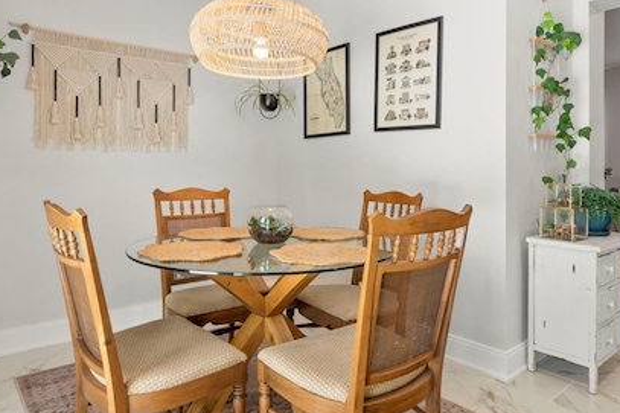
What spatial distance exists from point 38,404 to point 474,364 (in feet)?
7.21

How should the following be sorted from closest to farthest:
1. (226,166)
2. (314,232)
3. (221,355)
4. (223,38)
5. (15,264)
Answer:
(221,355) < (223,38) < (314,232) < (15,264) < (226,166)

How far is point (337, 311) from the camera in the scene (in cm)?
220

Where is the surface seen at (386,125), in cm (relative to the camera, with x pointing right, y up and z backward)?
(51, 54, -307)

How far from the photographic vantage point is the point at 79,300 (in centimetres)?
154

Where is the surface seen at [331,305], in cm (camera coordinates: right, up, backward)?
(10, -46, -225)

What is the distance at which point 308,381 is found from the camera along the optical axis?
1473 millimetres

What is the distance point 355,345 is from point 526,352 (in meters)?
1.71

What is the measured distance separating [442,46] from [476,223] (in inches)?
40.7

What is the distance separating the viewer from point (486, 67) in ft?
8.02

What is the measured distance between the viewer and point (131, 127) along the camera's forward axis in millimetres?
3356

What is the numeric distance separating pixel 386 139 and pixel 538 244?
3.72 feet

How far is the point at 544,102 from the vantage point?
8.59 feet

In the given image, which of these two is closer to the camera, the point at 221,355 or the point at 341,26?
the point at 221,355

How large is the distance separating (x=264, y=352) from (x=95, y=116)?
2333 millimetres

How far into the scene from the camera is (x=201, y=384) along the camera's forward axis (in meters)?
1.57

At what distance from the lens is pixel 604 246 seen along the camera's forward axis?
2.31m

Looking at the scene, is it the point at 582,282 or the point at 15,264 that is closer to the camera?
the point at 582,282

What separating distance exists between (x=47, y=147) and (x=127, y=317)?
1.29 m

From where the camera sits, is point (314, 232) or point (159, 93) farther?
point (159, 93)

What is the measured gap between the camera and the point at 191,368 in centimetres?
156

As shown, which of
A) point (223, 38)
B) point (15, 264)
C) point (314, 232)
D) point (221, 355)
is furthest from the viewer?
point (15, 264)

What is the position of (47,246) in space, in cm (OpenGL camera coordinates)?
(-169, -24, -311)
